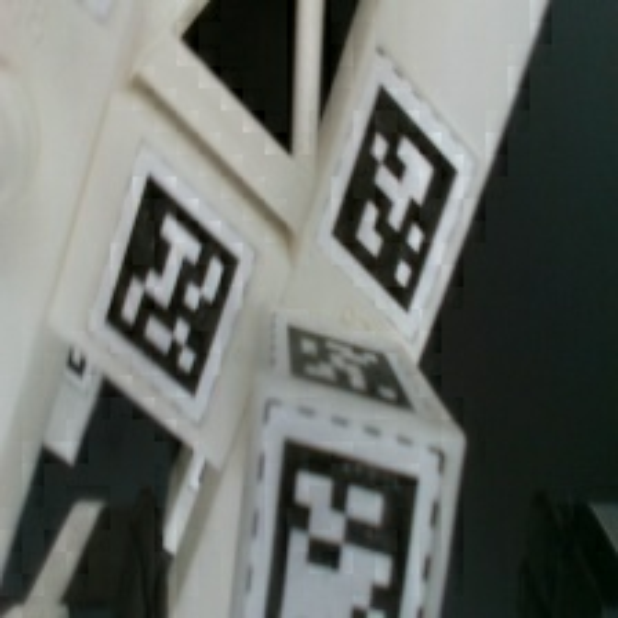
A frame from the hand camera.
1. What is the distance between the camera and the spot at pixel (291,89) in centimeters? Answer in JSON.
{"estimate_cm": 18.1}
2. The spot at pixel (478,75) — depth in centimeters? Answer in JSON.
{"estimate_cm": 9.3}
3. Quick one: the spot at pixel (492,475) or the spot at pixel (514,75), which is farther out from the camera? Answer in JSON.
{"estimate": "spot at pixel (492,475)"}
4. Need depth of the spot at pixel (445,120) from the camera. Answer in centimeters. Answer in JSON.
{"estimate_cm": 9.4}
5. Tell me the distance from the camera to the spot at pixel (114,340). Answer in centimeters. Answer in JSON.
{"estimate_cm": 9.4}
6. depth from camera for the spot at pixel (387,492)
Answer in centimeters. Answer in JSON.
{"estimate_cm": 6.6}
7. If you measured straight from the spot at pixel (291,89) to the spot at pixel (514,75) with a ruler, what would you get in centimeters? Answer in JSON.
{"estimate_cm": 10.5}
